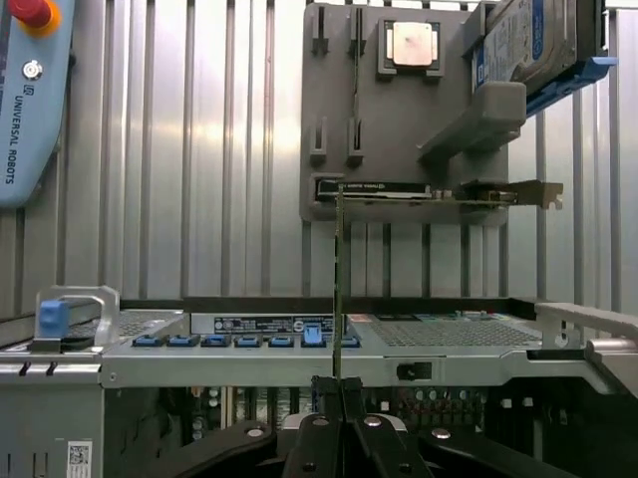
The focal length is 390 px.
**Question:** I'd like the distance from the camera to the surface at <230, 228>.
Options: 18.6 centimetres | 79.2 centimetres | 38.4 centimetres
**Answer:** 38.4 centimetres

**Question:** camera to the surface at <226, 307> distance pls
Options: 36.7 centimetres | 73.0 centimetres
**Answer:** 36.7 centimetres

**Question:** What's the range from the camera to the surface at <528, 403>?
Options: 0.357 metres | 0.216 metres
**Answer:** 0.357 metres

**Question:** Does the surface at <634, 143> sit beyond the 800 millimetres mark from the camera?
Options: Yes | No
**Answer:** No

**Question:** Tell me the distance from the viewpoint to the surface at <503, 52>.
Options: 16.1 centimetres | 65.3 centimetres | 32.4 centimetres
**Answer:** 32.4 centimetres

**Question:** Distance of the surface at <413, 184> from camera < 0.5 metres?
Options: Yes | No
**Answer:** Yes

